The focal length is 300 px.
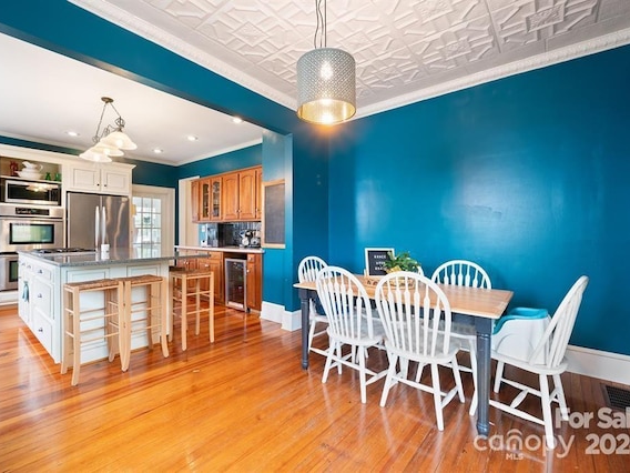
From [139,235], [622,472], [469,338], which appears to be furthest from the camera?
[139,235]

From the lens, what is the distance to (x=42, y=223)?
4.76 meters

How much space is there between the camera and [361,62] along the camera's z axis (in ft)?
9.30

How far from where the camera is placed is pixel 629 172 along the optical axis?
92.3 inches

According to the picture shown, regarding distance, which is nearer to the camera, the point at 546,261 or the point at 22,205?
the point at 546,261

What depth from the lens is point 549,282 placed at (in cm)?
266

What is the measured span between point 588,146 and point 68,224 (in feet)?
22.3

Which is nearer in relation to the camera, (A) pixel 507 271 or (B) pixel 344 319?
(B) pixel 344 319

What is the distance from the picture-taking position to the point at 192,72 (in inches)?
104

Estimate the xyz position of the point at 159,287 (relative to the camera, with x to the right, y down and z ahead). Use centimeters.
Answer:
(-160, 52, 309)

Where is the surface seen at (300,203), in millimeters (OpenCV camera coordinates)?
(-188, -407, 3754)

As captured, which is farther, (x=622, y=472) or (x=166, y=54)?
(x=166, y=54)

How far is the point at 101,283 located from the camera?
2486 millimetres

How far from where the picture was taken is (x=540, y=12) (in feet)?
7.15

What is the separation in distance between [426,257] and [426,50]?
1.99 meters

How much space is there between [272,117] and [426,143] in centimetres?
174

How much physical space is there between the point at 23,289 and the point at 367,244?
13.5ft

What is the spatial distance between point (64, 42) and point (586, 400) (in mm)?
4256

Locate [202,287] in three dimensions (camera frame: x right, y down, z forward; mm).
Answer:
(-1888, 846, 5054)

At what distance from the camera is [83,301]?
2605mm

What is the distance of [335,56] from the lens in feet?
5.46

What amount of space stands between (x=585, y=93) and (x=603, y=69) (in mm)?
200

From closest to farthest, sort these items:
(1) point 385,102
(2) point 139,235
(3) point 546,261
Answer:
(3) point 546,261
(1) point 385,102
(2) point 139,235
